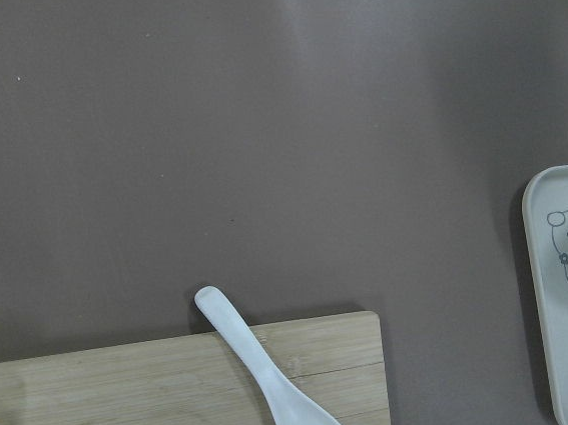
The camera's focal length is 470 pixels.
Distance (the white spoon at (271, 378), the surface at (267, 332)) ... 2.9 centimetres
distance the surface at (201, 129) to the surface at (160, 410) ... 17.6 centimetres
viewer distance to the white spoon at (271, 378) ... 27.3 centimetres
